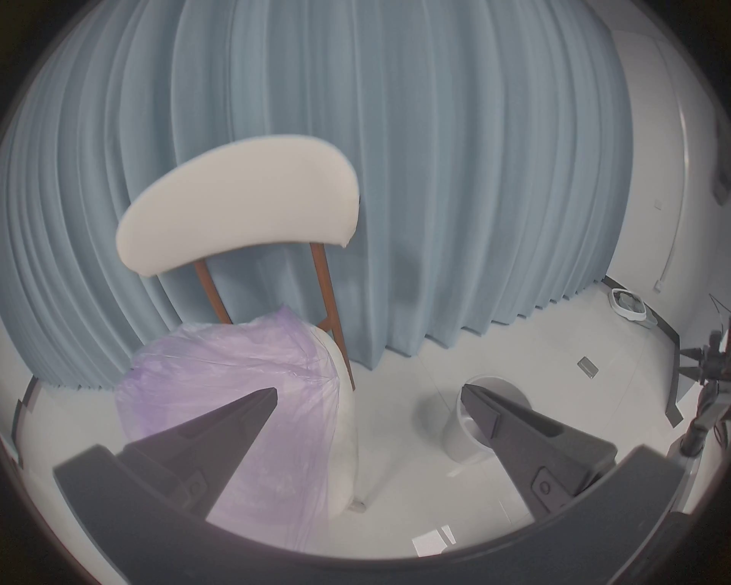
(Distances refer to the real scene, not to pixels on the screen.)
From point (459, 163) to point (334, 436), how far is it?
0.70 m

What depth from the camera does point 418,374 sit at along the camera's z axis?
2.535 feet

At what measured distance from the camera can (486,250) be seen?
27.13 inches

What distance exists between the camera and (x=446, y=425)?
0.56 meters

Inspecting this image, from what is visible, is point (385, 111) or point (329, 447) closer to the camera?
point (329, 447)

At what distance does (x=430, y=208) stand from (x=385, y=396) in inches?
25.94

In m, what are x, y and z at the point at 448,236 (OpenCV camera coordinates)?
(0.273, -0.186, 0.607)

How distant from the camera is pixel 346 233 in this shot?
29.3 cm

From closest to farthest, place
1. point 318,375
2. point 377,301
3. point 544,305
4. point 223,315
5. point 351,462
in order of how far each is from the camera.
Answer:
point 351,462 < point 318,375 < point 223,315 < point 377,301 < point 544,305

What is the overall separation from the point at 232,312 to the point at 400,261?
0.52 m

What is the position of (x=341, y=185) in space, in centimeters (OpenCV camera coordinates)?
(-3.2, -14.7, 25.0)

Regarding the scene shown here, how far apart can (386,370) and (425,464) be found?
1.288ft

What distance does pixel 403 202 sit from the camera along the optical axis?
0.49 meters

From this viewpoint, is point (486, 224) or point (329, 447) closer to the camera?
point (329, 447)

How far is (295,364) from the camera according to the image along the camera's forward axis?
32.7cm

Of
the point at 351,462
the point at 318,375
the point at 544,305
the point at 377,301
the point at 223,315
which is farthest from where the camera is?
the point at 544,305

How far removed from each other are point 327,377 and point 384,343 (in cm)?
53.5

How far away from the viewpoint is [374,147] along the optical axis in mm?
395

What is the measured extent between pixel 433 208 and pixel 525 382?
0.79m

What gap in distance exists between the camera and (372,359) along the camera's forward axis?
76.6 centimetres

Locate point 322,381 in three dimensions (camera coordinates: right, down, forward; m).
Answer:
(-0.071, 0.144, 0.305)

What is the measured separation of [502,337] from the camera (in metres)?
0.89

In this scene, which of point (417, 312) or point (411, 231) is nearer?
point (411, 231)
